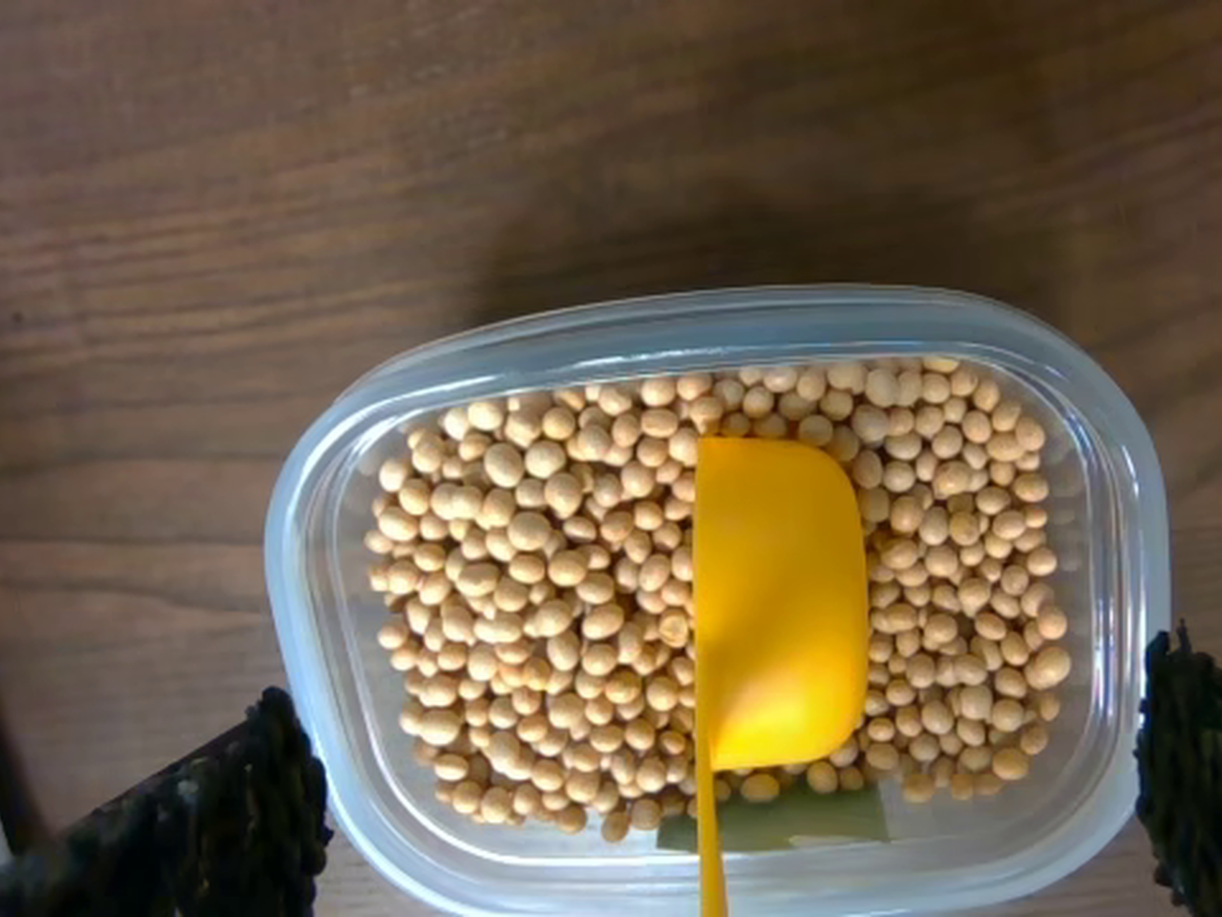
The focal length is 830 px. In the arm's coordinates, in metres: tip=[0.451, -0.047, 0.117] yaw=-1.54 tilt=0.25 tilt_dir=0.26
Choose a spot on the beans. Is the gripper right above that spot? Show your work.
Beans: pixel (530, 587)
Where the gripper would land: (718, 593)
Error right in the image ≈ -0.038 m
Error up in the image ≈ -0.005 m
Image right, in the arm's axes = (cos(yaw), sin(yaw)) = (cos(-1.54), sin(-1.54)) = (0.031, -1.000)
Image up, in the arm's axes = (-sin(yaw), cos(yaw)) = (1.000, 0.031)
Move = error right × image right + error up × image up = -0.038 × (0.031, -1.000) + (-0.005) × (1.000, 0.031) = (-0.006, 0.038) m
Target = tip + move = (0.451, -0.047) + (-0.006, 0.038) = (0.445, -0.009) m
Length of the move = √((-0.006)² + 0.038²) = 0.038 m
Lined up (within 0.02 m)? 0.038 ≥ 0.02, so no
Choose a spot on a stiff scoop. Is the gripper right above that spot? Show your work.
Stiff scoop: pixel (780, 599)
Where the gripper would land: (718, 593)
Error right in the image ≈ 0.011 m
Error up in the image ≈ -0.001 m
Image right, in the arm's axes = (cos(yaw), sin(yaw)) = (cos(-1.54), sin(-1.54)) = (0.031, -1.000)
Image up, in the arm's axes = (-sin(yaw), cos(yaw)) = (1.000, 0.031)
Move = error right × image right + error up × image up = 0.011 × (0.031, -1.000) + (-0.001) × (1.000, 0.031) = (-0.001, -0.011) m
Target = tip + move = (0.451, -0.047) + (-0.001, -0.011) = (0.450, -0.058) m
Length of the move = √((-0.001)² + (-0.011)²) = 0.011 m
Lined up (within 0.02 m)? 0.011 < 0.02, so yes
